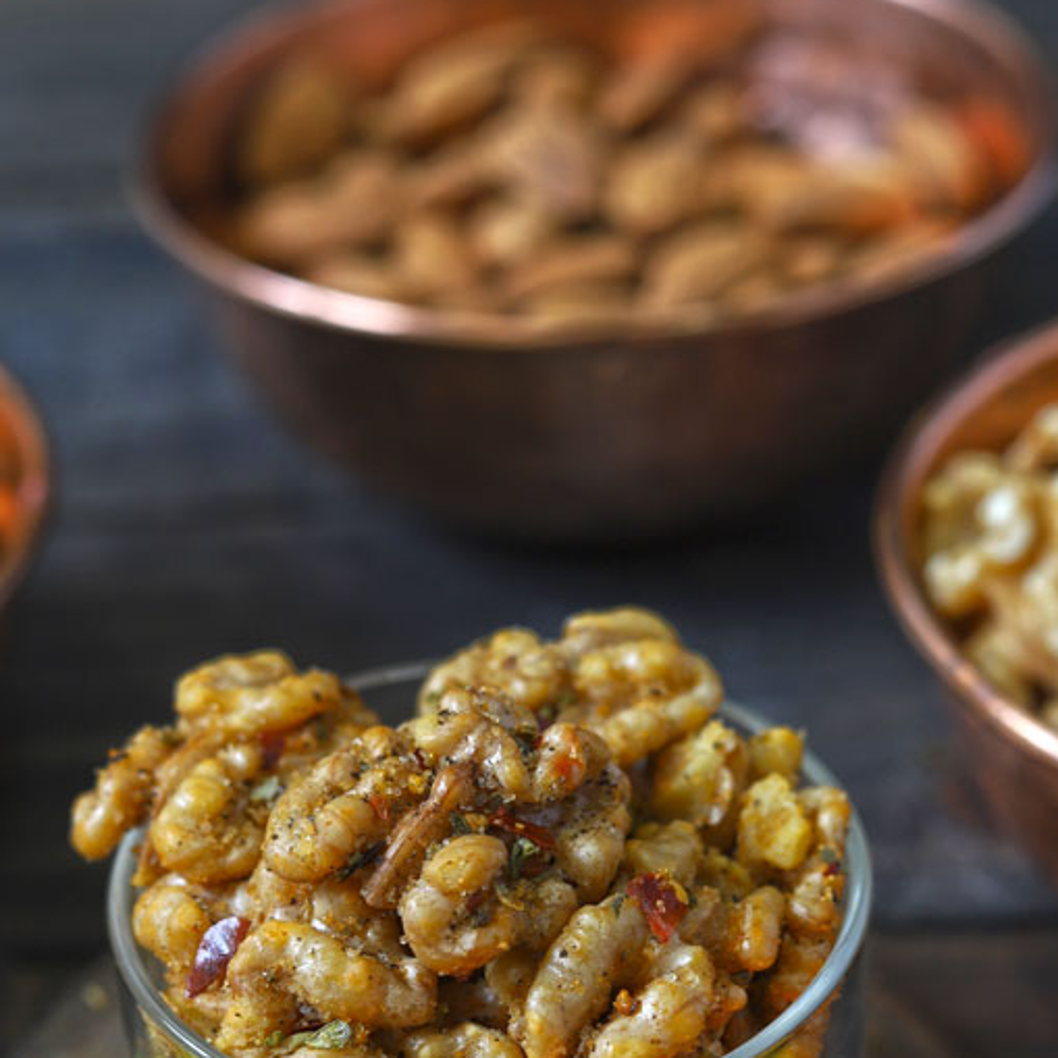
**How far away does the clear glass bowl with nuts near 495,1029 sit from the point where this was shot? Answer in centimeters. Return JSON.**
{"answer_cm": 32.7}

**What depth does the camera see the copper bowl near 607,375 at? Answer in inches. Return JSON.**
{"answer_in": 17.2}

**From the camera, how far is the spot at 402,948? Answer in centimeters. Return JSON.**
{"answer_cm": 32.7}

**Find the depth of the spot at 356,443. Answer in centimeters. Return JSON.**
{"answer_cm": 46.0}

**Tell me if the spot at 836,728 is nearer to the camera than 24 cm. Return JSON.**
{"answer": false}

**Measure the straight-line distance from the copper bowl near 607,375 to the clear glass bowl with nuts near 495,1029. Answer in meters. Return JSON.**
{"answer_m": 0.139}

